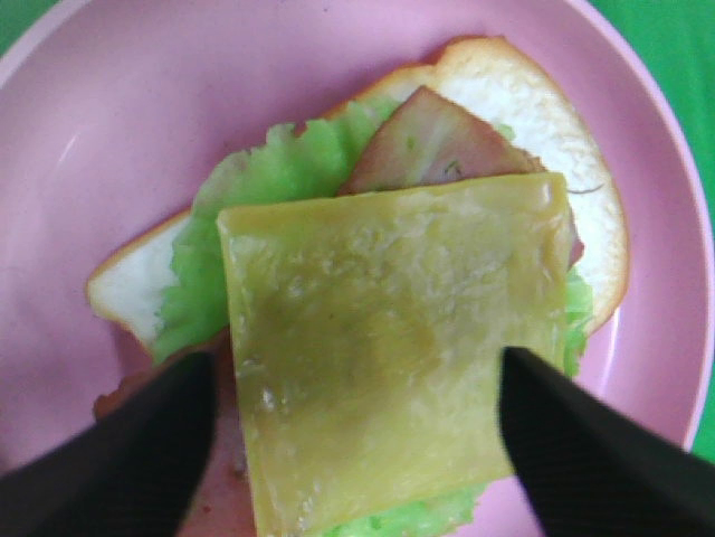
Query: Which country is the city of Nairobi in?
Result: Kenya
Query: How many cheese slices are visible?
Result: Just one
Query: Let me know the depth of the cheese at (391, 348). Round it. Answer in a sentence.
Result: Measured from the camera, the cheese at (391, 348) is 13 cm away.
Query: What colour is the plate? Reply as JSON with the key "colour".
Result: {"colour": "pink"}
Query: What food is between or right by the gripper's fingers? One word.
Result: Cheese
